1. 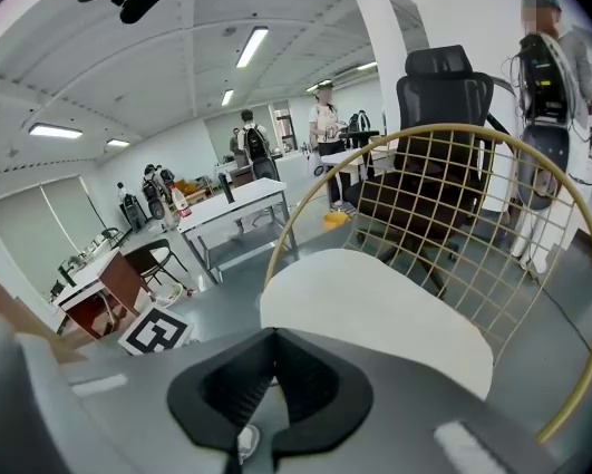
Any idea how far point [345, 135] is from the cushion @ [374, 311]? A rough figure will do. approx. 29 inches
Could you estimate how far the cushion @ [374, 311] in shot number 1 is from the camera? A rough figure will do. approx. 10 inches
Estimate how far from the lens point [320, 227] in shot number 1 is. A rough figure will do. approx. 83 inches
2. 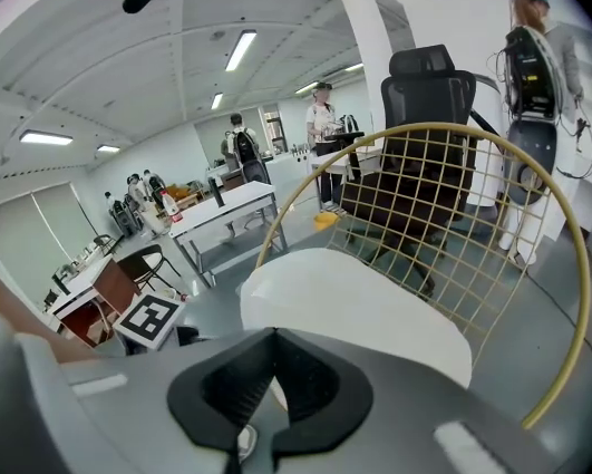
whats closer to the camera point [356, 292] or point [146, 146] point [356, 292]
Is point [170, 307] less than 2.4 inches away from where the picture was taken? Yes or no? no
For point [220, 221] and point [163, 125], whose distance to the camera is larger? point [163, 125]
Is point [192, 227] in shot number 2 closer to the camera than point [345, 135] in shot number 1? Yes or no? no
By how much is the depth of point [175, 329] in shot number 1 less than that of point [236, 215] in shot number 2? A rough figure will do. 34 inches
